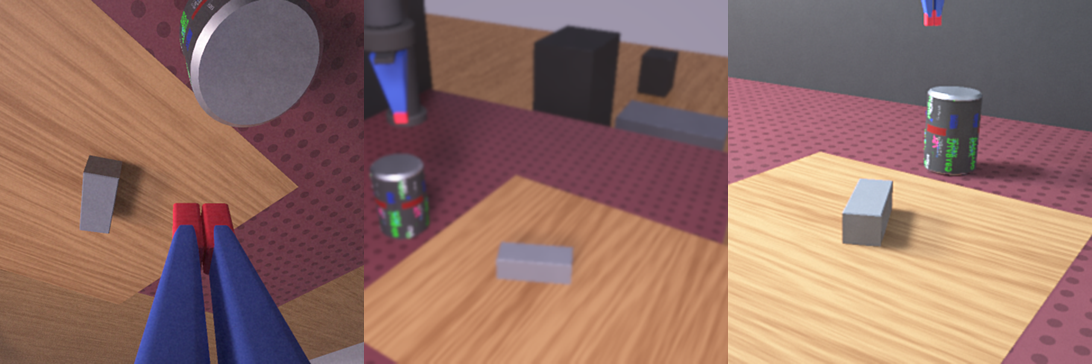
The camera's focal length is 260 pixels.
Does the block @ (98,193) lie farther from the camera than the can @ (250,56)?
Yes.
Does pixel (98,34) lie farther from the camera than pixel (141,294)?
No.
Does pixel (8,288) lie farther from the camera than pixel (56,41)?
Yes.
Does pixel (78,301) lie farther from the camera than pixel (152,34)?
Yes.
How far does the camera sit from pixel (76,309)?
About 243.7 centimeters.
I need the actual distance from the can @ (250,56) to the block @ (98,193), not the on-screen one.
About 22.1 centimeters.
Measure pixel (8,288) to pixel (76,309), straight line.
About 64.0 centimeters.
